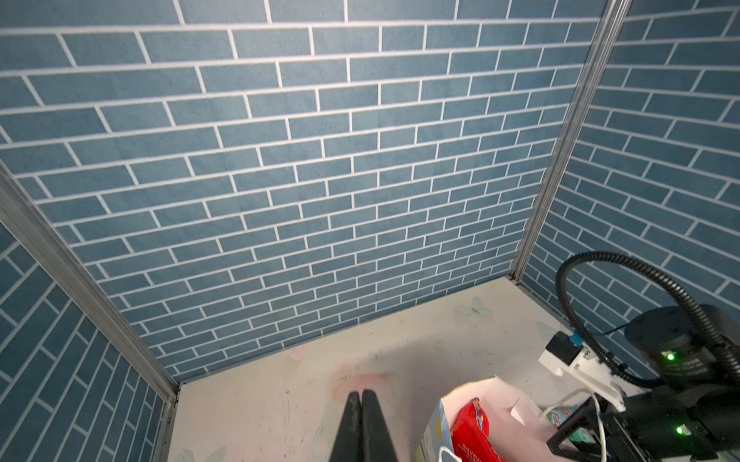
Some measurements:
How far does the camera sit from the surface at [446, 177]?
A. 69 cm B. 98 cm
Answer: A
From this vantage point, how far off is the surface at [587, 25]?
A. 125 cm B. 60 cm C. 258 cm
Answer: B
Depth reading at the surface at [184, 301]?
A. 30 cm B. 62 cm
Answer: B
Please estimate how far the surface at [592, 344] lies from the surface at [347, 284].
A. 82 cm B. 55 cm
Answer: B
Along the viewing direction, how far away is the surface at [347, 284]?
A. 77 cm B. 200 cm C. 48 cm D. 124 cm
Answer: A
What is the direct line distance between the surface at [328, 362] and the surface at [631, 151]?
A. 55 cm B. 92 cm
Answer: B
